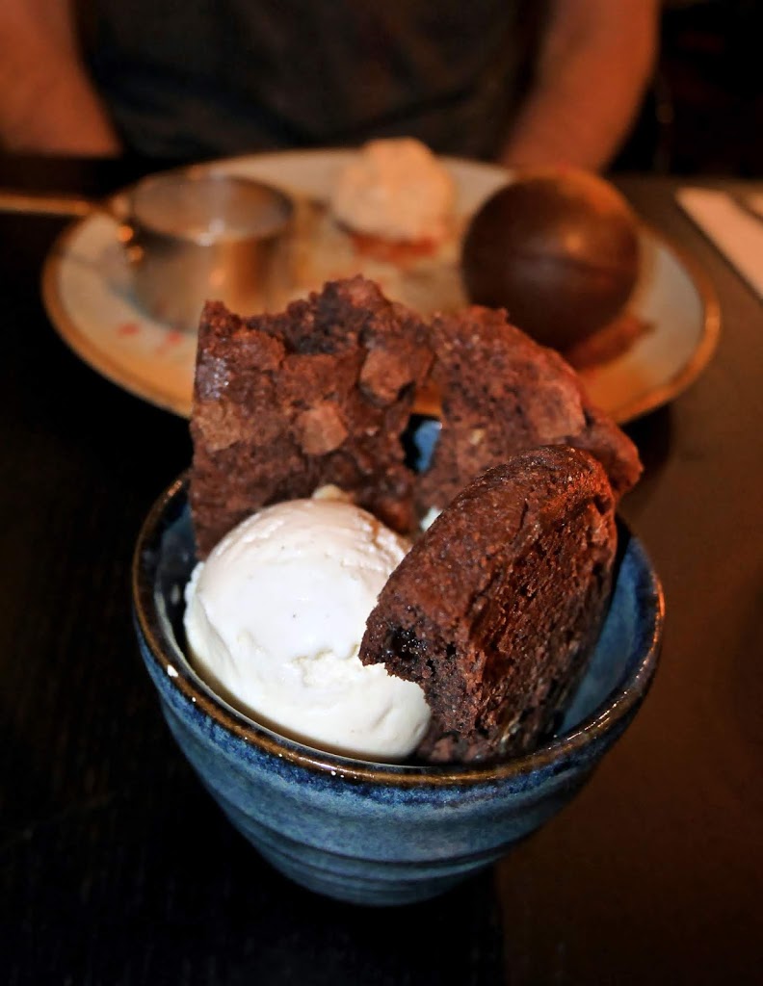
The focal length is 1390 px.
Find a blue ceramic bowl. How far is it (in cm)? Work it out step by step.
Location: (365, 797)
Endpoints: (168, 723), (594, 766)
Apparent span = sqrt((594 - 168)^2 + (766 - 723)^2) = 428 px
Physical span ≈ 9.2 cm
Depth = focal length * physical span / apparent span = 1390 * 9.2 / 428 = 29.9 cm
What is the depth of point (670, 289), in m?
0.593
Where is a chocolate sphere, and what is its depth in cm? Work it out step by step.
Location: (554, 253)
Endpoints: (460, 259), (637, 249)
Apparent span = sqrt((637 - 460)^2 + (259 - 249)^2) = 177 px
Physical span ≈ 6.6 cm
Depth = focal length * physical span / apparent span = 1390 * 6.6 / 177 = 51.8 cm
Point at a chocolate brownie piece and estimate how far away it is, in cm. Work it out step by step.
Location: (503, 603)
Endpoints: (432, 759), (570, 449)
Apparent span = sqrt((570 - 432)^2 + (759 - 449)^2) = 339 px
Physical span ≈ 7.1 cm
Depth = focal length * physical span / apparent span = 1390 * 7.1 / 339 = 29.1 cm
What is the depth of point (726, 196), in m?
0.696
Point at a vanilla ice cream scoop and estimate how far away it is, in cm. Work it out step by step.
Location: (303, 627)
Endpoints: (251, 517), (366, 757)
Apparent span = sqrt((366 - 251)^2 + (757 - 517)^2) = 266 px
Physical span ≈ 6.0 cm
Depth = focal length * physical span / apparent span = 1390 * 6.0 / 266 = 31.4 cm
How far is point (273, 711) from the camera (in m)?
0.311
